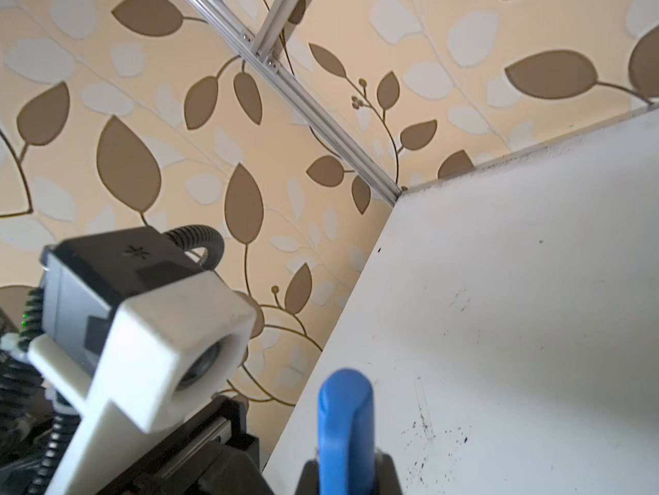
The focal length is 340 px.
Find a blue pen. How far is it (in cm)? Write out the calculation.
Pixel: (346, 412)
Opposite edges: (319, 485), (374, 484)
Span in pixels = √((374 - 319)² + (485 - 484)²) = 55 px
Actual span ≈ 1.2 cm
Depth = focal length × actual span / span in pixels = 340 × 1.2 / 55 = 7.4 cm
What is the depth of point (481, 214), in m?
0.566
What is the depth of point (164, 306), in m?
0.082
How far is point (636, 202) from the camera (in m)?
0.378
